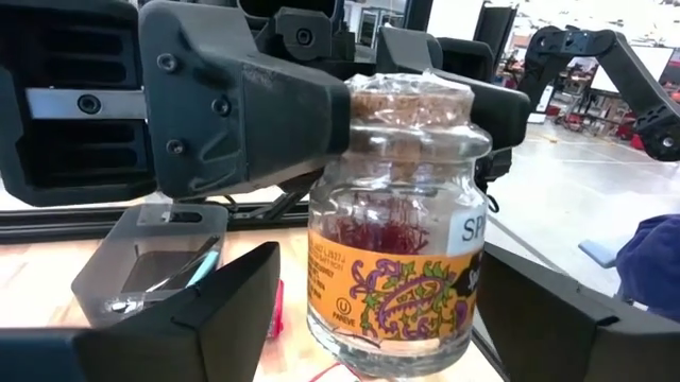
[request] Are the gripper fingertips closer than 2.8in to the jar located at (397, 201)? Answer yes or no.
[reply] Yes.
